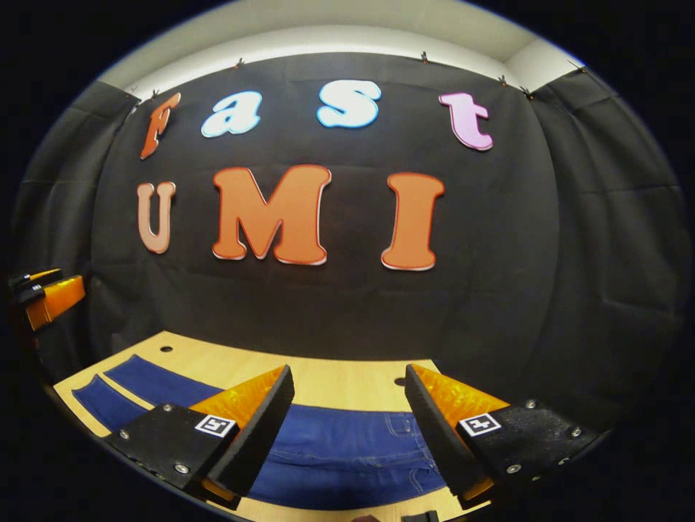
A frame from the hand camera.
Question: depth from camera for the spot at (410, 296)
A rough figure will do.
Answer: 63 cm

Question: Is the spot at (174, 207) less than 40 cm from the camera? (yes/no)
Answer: no

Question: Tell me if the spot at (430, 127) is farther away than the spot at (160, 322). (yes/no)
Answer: no

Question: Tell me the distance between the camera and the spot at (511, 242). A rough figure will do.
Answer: 59 cm

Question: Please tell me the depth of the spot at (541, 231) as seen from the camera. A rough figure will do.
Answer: 58 cm

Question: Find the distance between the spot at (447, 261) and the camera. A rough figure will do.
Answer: 61 cm

